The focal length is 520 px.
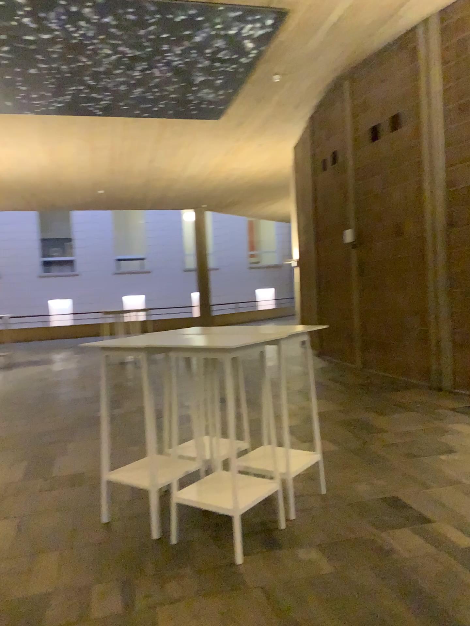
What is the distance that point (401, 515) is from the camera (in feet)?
10.5

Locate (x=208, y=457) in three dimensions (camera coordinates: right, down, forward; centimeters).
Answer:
(-18, 107, 367)

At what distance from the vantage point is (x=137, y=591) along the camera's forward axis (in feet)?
8.39

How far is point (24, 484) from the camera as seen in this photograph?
4109 millimetres

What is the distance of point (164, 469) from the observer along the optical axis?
133 inches

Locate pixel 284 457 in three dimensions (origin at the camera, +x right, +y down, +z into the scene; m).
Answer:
(0.33, 1.01, 3.46)

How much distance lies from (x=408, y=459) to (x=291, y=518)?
4.59 ft

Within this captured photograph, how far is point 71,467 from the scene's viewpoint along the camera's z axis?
438 cm

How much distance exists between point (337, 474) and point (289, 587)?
5.14 feet

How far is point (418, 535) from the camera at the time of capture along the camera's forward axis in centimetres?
295

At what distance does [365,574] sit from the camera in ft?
8.51

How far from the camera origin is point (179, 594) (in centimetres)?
253

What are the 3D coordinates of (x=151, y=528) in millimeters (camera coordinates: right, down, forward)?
(-502, 1358, 3178)

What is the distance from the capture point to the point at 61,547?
306 cm
